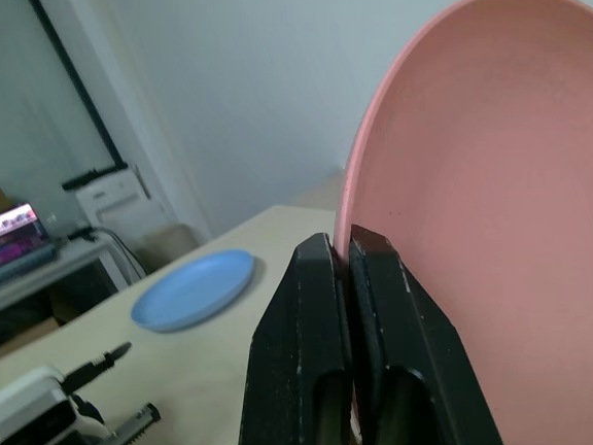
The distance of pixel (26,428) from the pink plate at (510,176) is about 266 mm.
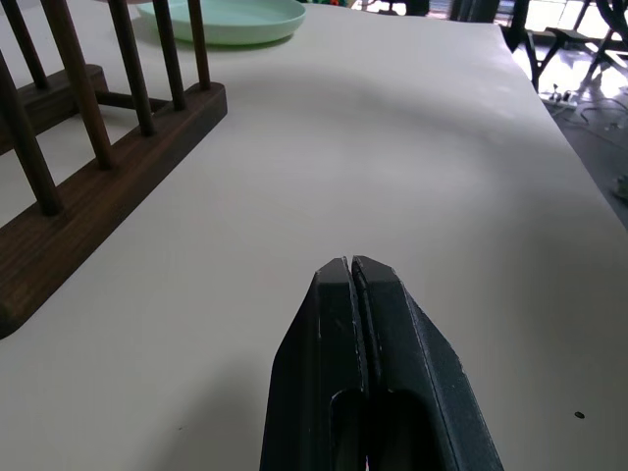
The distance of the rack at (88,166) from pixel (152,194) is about 32 mm.
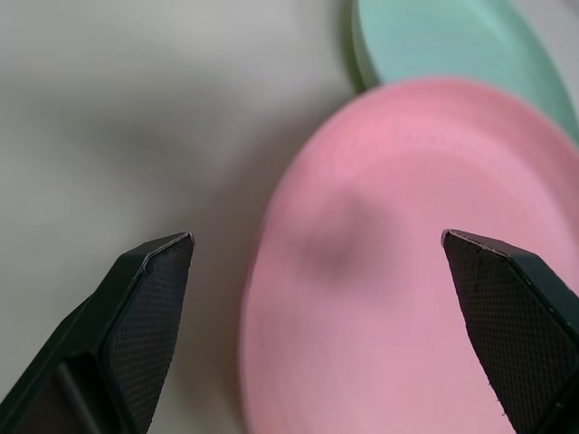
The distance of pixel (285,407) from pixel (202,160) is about 96 mm.
